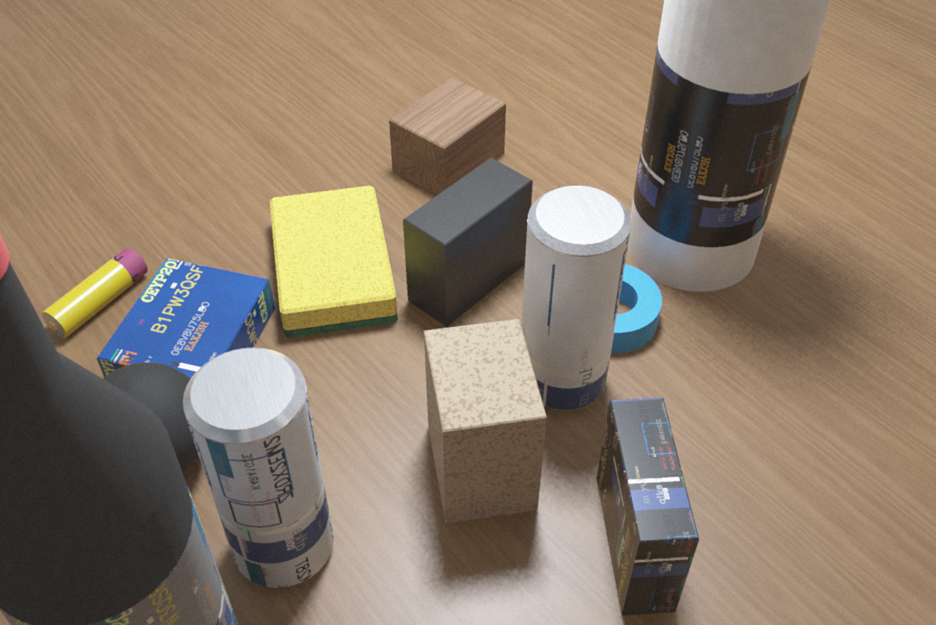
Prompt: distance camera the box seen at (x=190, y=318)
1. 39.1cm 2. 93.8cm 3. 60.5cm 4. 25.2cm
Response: 3. 60.5cm

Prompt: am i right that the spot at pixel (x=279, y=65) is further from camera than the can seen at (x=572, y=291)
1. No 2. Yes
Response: 2. Yes

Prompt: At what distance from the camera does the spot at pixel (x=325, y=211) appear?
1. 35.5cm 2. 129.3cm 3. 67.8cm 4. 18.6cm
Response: 3. 67.8cm

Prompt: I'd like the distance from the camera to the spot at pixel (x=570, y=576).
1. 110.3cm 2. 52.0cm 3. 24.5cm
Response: 2. 52.0cm

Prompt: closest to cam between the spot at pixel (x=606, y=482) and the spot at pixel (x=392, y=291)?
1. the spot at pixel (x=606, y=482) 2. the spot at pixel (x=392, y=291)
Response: 1. the spot at pixel (x=606, y=482)

